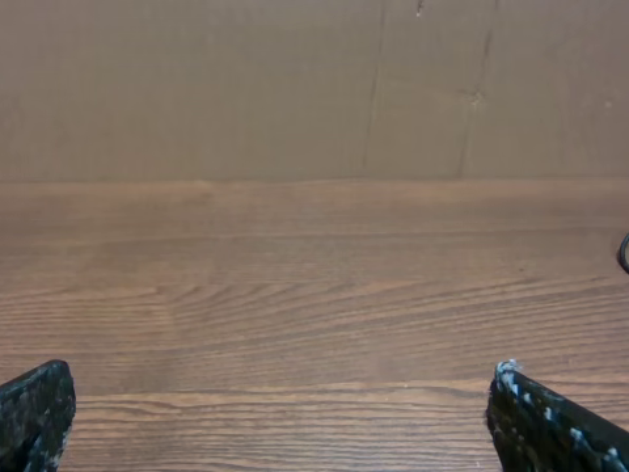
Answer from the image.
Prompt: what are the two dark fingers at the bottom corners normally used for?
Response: gripping and picking things up

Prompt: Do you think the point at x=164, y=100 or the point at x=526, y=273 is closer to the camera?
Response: It's the point at x=526, y=273.

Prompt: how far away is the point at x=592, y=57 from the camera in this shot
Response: About 0.594 metres from the camera.

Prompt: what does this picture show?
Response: a mostly empty brown wood-grain surface in front of a plain tan panel, with two dark, speckled gripper fingers at the bottom corners and a bit of something black at the right edge.

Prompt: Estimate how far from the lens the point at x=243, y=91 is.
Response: The point at x=243, y=91 sits about 0.559 metres away.

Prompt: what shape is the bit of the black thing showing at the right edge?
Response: the part you can see is curved, like a piece of a ring or loop.

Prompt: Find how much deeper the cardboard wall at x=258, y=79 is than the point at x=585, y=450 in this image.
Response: 0.486 metres.

